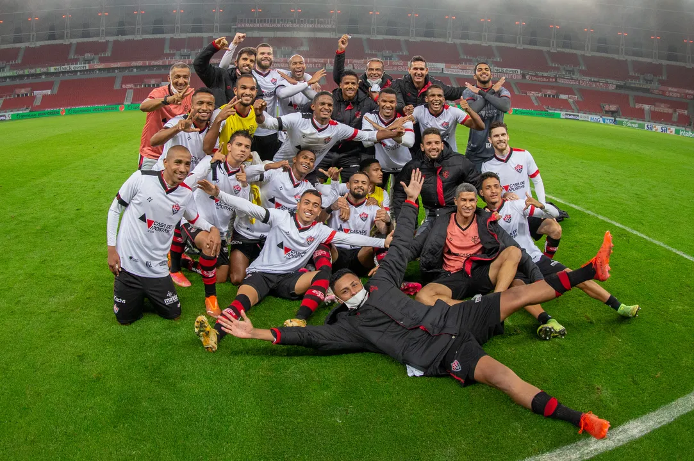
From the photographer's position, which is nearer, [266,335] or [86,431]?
[86,431]

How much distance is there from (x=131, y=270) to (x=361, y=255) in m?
2.88

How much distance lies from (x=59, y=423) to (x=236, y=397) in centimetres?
137

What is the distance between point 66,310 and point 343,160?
4.58 m

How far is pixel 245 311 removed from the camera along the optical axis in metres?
5.65

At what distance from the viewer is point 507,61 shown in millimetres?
53094

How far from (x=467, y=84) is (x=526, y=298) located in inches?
210

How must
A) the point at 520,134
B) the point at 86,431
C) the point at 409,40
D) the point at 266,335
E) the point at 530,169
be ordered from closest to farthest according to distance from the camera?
the point at 86,431 < the point at 266,335 < the point at 530,169 < the point at 520,134 < the point at 409,40

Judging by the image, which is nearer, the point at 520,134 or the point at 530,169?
the point at 530,169

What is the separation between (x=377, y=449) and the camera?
12.3 ft

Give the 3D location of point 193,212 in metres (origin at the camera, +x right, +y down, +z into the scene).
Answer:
(-1.78, -0.21, 5.82)

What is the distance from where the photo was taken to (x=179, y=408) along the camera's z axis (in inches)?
163

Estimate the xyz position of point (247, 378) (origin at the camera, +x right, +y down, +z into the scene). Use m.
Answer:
(-0.91, 1.35, 4.56)

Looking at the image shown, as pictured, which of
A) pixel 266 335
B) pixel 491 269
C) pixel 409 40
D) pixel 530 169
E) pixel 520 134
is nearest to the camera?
pixel 266 335

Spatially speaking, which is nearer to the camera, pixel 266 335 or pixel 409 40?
pixel 266 335

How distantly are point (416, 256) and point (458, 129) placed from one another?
61.0 feet

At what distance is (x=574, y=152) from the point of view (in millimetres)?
17734

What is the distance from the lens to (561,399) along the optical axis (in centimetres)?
436

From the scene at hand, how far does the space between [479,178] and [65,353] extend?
17.0 feet

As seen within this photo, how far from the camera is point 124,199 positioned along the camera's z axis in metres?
5.45

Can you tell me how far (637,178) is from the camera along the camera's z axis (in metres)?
13.8

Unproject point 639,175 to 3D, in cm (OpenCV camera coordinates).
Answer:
(833, -156, 1421)

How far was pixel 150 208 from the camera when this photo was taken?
17.9 feet
